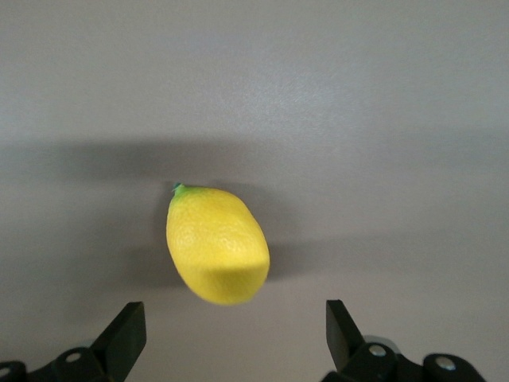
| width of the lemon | 6.6 centimetres |
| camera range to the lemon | 18.6 centimetres |
